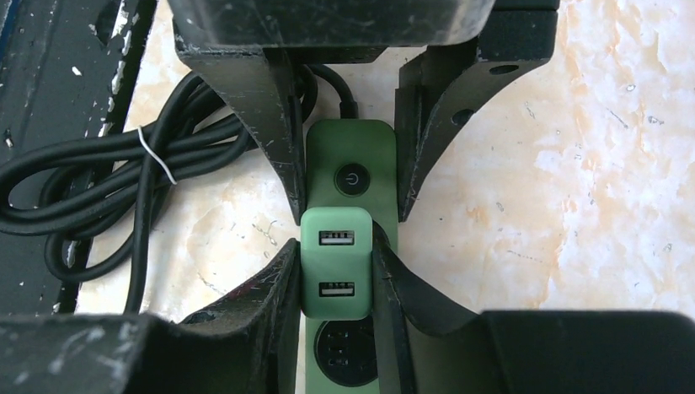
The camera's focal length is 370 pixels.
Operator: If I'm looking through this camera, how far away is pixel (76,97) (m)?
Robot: about 0.201 metres
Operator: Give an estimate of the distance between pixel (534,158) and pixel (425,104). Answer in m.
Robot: about 0.119 metres
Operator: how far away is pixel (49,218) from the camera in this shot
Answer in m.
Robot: about 0.173 metres
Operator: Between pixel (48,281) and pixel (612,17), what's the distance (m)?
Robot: about 0.365 metres
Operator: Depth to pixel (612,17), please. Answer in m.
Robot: about 0.228 metres
